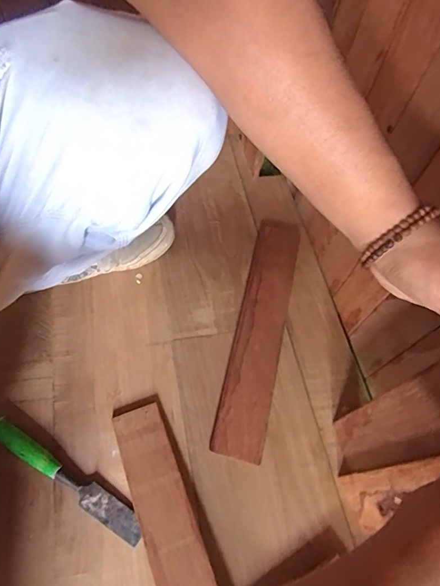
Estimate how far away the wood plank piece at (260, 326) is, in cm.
61.0
